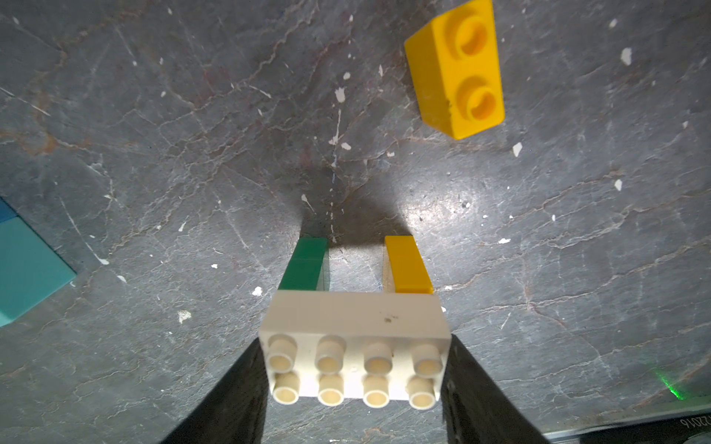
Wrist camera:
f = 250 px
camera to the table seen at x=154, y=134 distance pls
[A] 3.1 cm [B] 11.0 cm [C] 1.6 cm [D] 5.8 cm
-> B
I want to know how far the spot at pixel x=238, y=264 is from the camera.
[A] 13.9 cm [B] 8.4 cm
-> A
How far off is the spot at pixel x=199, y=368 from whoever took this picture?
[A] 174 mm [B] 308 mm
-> A
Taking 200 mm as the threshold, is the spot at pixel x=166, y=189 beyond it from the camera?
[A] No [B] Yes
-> A
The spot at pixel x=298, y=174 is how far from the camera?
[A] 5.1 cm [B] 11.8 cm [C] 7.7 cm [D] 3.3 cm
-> B
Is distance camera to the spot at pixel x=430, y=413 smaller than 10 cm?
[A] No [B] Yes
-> A
